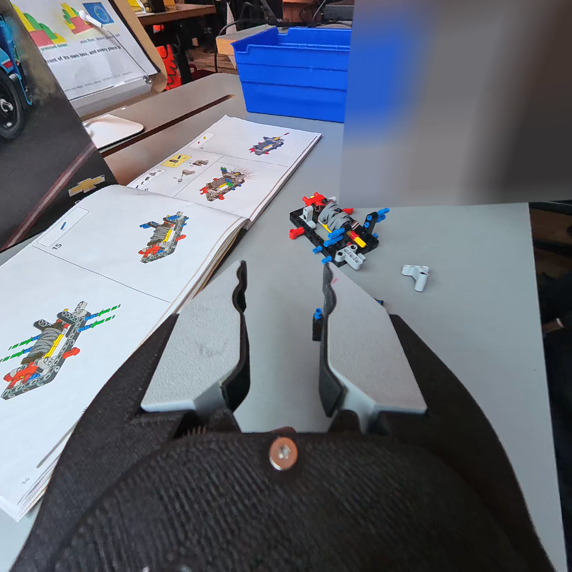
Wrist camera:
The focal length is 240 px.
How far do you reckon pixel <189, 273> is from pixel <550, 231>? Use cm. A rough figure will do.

Around 170 centimeters, point to point.

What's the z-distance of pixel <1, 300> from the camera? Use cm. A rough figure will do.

It's 21 centimeters away.

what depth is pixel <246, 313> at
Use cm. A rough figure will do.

Roughly 20 centimeters.

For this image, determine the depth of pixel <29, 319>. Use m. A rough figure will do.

0.20 meters from the camera.

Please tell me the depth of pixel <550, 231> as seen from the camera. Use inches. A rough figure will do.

About 46 inches from the camera.

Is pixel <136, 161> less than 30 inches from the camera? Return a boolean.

True

